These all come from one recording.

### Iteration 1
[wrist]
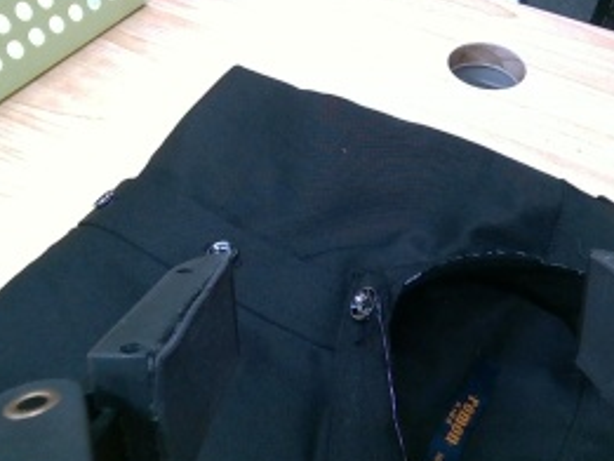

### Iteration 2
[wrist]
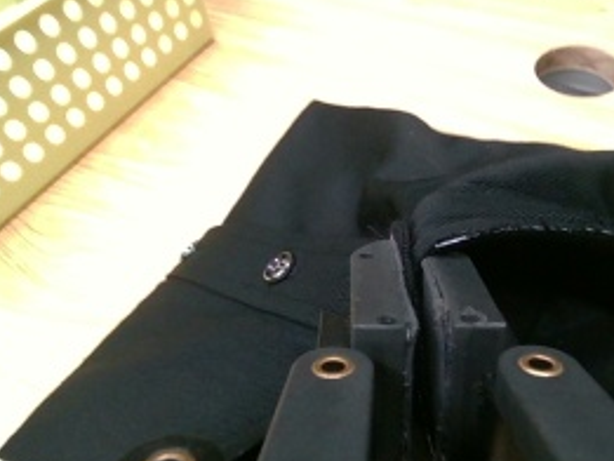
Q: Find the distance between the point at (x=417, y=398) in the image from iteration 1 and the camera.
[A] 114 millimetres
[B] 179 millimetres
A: [B] 179 millimetres
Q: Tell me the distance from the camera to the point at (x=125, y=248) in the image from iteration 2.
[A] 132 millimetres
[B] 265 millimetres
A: [B] 265 millimetres
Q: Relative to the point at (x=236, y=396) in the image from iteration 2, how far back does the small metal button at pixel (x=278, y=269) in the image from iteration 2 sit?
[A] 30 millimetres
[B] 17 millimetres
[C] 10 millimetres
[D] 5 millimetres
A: [A] 30 millimetres
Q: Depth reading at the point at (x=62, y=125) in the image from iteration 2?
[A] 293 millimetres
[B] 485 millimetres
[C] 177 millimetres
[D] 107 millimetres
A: [A] 293 millimetres
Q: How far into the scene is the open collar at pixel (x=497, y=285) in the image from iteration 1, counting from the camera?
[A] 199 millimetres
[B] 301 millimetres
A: [A] 199 millimetres
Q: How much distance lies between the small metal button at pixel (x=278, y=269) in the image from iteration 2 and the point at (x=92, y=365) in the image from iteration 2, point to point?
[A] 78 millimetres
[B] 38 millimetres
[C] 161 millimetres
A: [A] 78 millimetres
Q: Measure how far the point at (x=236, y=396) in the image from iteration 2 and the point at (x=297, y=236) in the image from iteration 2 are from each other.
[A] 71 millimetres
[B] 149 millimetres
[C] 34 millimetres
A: [A] 71 millimetres
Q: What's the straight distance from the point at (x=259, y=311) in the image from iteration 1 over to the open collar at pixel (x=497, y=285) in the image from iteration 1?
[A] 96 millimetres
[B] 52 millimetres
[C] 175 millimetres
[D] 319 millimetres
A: [A] 96 millimetres
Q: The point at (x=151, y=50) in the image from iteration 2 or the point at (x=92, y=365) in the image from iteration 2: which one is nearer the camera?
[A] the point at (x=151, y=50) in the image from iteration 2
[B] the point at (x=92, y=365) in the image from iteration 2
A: [B] the point at (x=92, y=365) in the image from iteration 2
